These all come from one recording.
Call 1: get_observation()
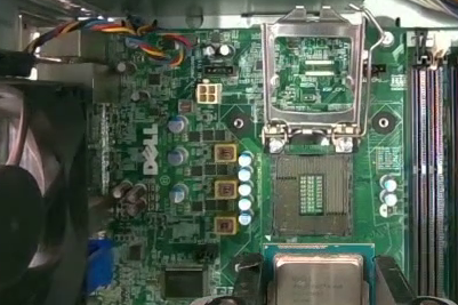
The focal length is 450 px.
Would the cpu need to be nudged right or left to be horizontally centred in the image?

Left.

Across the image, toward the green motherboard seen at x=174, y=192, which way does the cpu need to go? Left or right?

Left.

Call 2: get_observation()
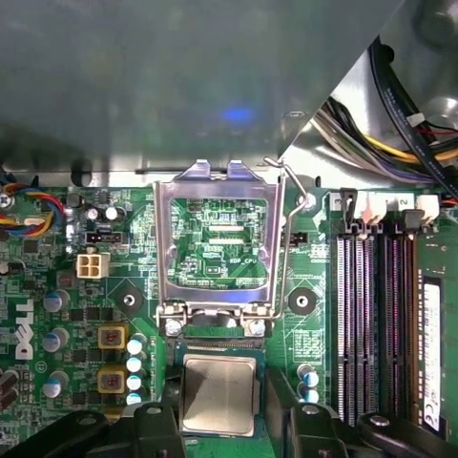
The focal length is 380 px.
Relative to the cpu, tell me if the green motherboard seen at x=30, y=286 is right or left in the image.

Left.

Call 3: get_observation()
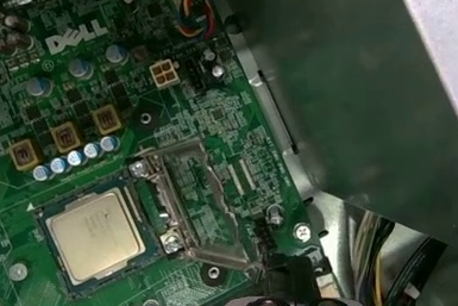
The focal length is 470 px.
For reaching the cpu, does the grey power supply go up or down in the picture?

Down.

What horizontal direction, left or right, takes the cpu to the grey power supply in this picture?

Right.

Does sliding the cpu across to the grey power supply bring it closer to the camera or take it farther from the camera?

Closer.

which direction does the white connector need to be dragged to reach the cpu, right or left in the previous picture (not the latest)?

Right.

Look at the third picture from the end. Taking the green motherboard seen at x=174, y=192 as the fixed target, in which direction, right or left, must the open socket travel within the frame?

Left.

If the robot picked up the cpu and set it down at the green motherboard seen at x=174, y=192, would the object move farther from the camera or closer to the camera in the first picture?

Farther.

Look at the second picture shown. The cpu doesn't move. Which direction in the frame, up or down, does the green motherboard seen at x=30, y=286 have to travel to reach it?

Down.

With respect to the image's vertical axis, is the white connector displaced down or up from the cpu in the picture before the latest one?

Up.

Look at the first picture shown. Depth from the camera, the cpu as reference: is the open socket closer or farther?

Farther.

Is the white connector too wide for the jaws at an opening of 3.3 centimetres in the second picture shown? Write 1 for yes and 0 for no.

0

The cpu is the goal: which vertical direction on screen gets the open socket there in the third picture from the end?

Down.

